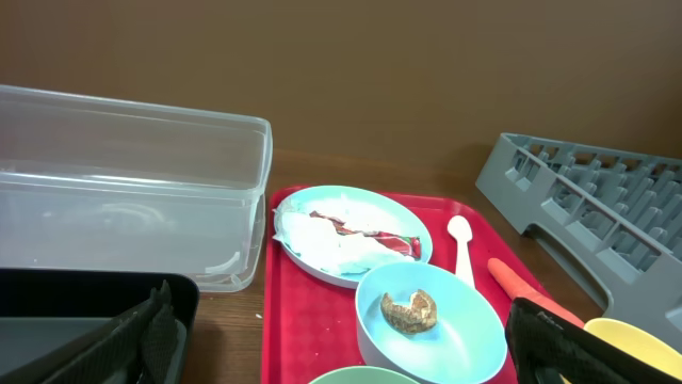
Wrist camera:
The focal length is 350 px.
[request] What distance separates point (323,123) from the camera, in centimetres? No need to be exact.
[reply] 60
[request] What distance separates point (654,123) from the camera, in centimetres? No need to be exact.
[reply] 66
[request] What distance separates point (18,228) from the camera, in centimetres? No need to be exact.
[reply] 27
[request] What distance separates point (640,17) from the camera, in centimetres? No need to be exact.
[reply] 56
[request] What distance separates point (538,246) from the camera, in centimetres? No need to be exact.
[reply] 48
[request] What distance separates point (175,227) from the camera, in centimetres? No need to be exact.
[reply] 29
